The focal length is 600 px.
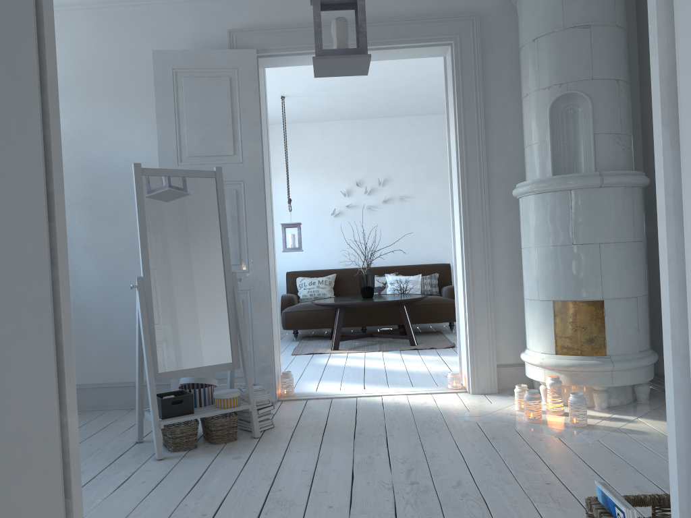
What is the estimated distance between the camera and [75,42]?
13.3 feet

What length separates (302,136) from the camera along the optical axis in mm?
7995

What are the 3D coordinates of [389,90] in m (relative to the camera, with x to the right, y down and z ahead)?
(0.50, -2.01, 6.71)

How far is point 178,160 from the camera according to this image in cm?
388

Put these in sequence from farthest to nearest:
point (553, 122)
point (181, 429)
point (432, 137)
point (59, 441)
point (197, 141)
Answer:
point (432, 137) > point (197, 141) > point (553, 122) > point (181, 429) > point (59, 441)

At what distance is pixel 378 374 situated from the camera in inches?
189

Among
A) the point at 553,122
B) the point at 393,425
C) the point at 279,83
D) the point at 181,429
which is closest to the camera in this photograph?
the point at 181,429

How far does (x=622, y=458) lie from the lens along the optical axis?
2606mm

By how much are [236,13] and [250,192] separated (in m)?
1.23

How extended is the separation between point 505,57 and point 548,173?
96cm

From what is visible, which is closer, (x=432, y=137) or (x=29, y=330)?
(x=29, y=330)

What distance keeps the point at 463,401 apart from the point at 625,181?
5.29 ft

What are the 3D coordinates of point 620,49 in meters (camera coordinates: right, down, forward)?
(1.58, -1.26, 3.43)

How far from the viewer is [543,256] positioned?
3500 millimetres

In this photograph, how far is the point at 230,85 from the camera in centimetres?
392

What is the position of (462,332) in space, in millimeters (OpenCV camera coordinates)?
(801, 431, 4095)

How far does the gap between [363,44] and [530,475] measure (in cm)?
186

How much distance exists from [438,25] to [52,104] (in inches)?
125

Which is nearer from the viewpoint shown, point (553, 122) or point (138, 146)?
point (553, 122)

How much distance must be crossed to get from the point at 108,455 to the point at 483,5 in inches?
140

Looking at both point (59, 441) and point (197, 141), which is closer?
point (59, 441)

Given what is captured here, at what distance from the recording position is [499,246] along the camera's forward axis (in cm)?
398

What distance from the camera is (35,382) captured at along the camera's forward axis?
116 cm
